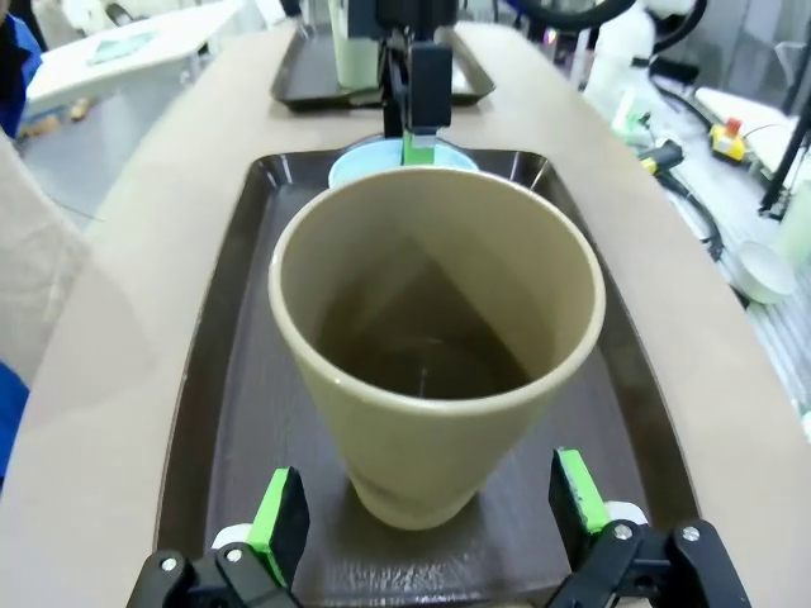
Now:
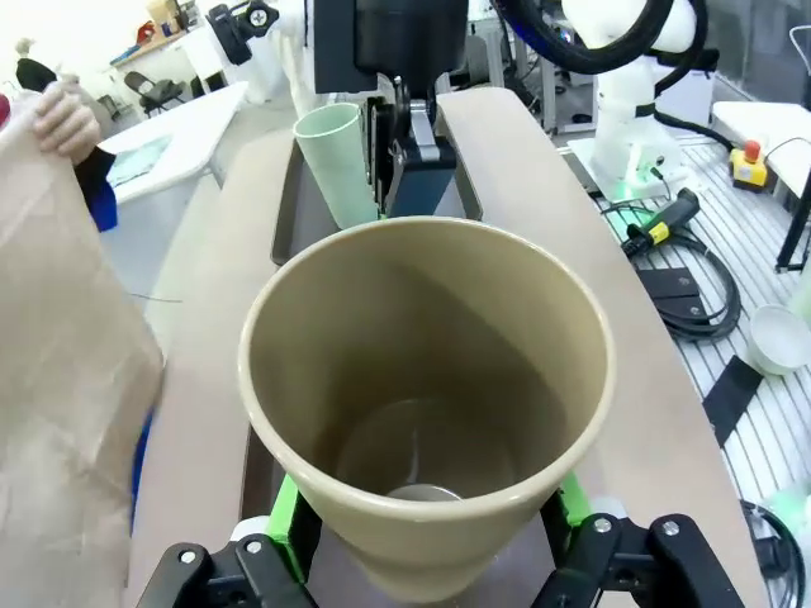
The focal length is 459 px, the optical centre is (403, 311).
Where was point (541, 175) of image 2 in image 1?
[546, 83]
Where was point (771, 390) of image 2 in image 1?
[755, 315]
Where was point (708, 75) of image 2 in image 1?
[685, 88]
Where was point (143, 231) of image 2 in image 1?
[95, 156]
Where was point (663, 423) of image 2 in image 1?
[686, 275]
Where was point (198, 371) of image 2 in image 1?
[168, 185]
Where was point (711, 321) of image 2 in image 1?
hidden
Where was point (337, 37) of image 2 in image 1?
out of view
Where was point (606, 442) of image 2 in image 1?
[634, 279]
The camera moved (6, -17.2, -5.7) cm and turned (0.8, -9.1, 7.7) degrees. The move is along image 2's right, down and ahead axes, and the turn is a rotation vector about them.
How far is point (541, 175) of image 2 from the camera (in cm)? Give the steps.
In image 1: (546, 83)
Lens distortion: too large to triangulate
Depth by eye ≈ 64.9 cm
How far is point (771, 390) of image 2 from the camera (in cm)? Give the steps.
In image 1: (755, 315)
Lens distortion: too large to triangulate
Depth by eye ≈ 49.1 cm
